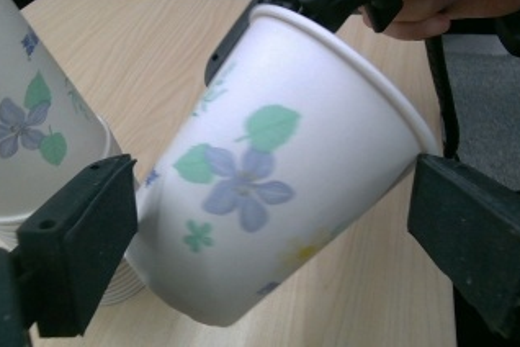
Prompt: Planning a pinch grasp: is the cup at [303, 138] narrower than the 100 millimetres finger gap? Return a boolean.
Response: true

